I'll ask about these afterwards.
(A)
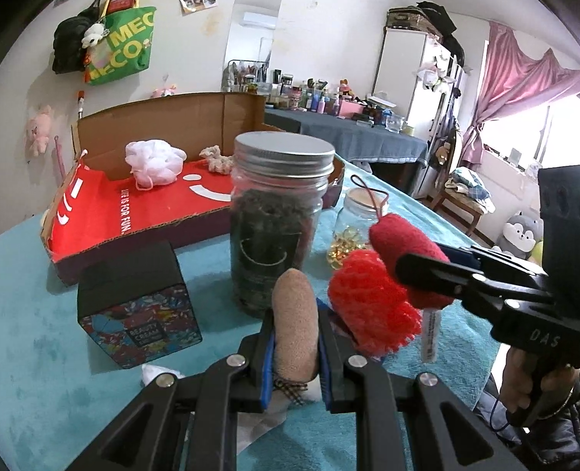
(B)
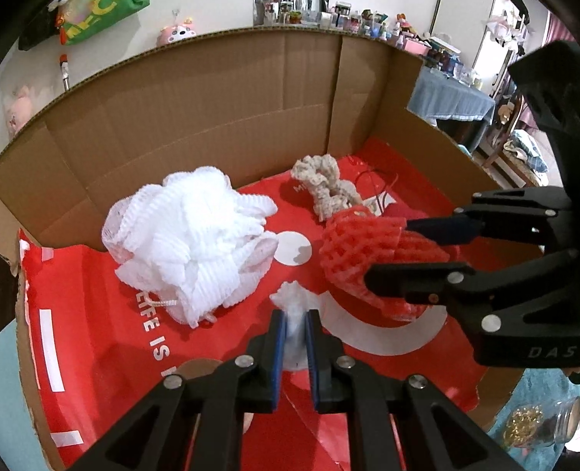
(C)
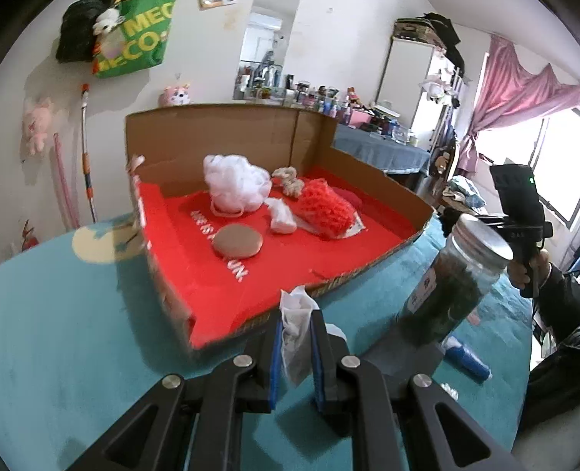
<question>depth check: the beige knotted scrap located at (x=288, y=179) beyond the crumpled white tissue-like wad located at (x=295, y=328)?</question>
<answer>Yes</answer>
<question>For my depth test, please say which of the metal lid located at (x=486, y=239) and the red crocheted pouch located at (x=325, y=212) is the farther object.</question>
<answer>The red crocheted pouch</answer>
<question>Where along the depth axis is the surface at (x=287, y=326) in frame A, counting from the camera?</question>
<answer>9.2 cm</answer>
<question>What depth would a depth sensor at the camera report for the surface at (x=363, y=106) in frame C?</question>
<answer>158.9 cm</answer>
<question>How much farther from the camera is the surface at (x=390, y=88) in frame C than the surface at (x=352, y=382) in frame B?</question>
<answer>156.9 cm</answer>
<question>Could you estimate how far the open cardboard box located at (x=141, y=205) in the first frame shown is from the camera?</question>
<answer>28.0 cm</answer>
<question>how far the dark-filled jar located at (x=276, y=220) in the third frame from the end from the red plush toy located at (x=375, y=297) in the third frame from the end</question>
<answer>7.9 cm</answer>
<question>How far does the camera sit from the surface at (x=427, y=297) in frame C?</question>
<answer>16.6 cm</answer>
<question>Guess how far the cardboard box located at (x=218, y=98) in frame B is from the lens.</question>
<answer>13.6 cm</answer>
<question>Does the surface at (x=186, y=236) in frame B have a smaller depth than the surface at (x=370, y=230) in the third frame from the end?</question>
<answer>Yes</answer>
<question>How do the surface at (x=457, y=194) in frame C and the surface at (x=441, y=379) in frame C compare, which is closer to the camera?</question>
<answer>The surface at (x=441, y=379) in frame C</answer>
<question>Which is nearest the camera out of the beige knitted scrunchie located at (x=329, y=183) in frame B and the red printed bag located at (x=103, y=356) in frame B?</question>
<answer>The red printed bag</answer>
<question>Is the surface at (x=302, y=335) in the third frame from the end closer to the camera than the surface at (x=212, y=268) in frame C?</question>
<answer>Yes</answer>
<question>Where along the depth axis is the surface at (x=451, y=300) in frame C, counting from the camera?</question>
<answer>14.6 cm</answer>
